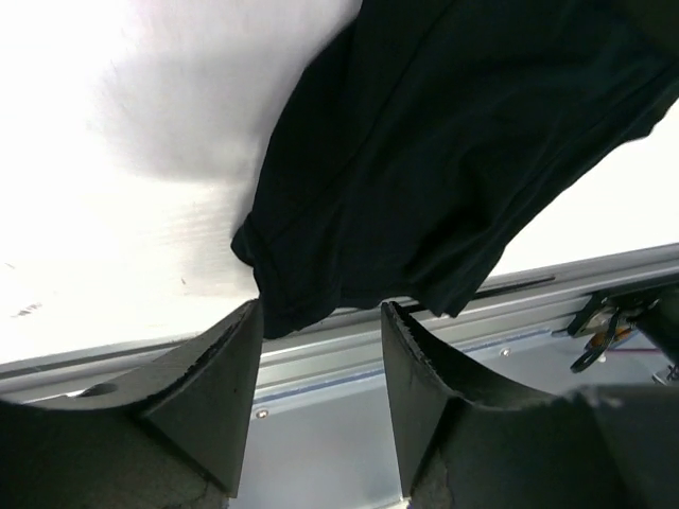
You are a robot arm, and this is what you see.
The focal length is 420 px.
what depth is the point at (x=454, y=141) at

195 millimetres

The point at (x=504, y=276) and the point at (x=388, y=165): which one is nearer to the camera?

The point at (x=388, y=165)

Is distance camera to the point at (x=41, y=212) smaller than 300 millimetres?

Yes

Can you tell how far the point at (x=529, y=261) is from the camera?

312 millimetres

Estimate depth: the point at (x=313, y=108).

159 millimetres

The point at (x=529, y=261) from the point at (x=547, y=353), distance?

205 millimetres

